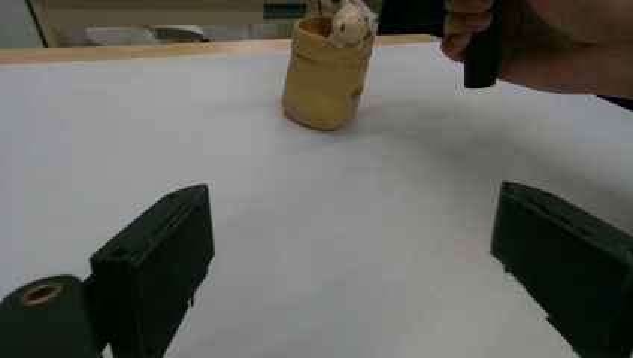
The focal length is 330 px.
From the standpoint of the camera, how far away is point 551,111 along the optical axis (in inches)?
15.89

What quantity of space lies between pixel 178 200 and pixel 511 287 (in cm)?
19.6

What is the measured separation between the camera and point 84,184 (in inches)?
8.08

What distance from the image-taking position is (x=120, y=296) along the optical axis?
0.060 metres

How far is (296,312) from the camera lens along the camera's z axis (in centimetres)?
16.2

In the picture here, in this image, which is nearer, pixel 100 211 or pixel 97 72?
pixel 100 211

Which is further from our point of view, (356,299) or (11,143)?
(11,143)

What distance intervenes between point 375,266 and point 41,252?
0.588ft

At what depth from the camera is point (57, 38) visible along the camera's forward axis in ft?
3.619

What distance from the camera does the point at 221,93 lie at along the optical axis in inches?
12.59

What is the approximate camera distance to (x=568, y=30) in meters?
0.214

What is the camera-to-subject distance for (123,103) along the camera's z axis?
28.1 centimetres

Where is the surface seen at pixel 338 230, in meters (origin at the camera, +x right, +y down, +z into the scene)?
(0.014, 0.033, 0.207)

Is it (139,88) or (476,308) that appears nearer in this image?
(476,308)

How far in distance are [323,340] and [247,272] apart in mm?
53

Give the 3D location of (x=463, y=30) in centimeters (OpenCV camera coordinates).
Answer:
(11.2, -11.4, 24.6)

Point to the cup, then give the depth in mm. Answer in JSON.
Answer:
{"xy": [326, 73], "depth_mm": 260}

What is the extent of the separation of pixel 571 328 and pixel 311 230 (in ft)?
0.480
